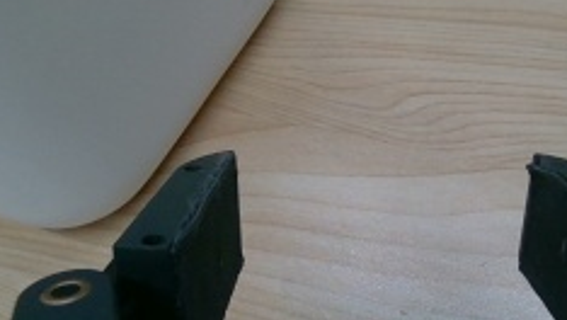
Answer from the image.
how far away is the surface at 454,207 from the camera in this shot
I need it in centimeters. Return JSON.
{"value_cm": 17.1}
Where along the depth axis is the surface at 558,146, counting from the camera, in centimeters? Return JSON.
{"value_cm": 17.5}
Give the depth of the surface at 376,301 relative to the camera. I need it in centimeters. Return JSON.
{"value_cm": 15.7}
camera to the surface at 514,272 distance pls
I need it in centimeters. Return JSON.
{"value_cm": 15.3}
